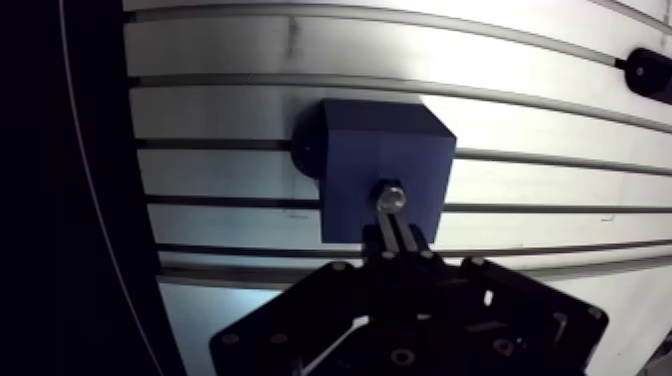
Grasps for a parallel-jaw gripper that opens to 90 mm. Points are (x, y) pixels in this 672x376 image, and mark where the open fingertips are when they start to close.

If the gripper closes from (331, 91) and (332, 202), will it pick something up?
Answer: No

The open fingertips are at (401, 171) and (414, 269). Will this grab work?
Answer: No

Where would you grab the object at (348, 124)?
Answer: [[378, 209], [386, 93]]

